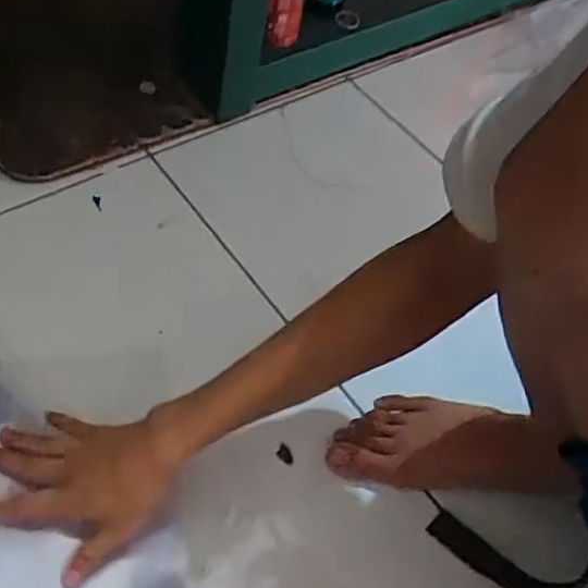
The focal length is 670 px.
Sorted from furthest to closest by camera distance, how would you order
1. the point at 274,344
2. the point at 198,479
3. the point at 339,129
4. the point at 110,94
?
the point at 339,129 → the point at 110,94 → the point at 198,479 → the point at 274,344

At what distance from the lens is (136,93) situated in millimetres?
816

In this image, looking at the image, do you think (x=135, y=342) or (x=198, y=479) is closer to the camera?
(x=198, y=479)

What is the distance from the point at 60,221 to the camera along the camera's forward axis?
0.677 metres

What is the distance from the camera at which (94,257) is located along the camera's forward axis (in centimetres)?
66.4

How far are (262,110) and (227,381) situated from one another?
0.455 metres

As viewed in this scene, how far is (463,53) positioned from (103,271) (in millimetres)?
600

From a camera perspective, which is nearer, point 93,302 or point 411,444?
point 411,444

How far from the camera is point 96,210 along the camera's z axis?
69.8 cm

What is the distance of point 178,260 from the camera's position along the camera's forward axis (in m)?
0.690

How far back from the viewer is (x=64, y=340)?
2.018 feet

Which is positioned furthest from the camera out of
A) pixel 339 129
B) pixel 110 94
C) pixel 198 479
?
pixel 339 129

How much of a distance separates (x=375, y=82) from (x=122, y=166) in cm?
36.3

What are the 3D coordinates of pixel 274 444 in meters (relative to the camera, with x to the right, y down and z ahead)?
(-0.019, 0.133, 0.582)

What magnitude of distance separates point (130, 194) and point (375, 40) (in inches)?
14.90

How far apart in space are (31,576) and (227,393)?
0.221 meters

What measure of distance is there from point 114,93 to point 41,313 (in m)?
0.315

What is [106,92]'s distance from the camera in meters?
0.799

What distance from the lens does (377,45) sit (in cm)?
88.5

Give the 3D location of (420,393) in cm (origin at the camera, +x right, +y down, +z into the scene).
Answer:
(10.7, 8.8, 59.4)

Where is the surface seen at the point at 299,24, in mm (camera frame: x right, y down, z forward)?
(2, -303, 783)

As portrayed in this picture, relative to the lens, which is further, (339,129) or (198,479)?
(339,129)

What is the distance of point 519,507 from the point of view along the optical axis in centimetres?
60.0
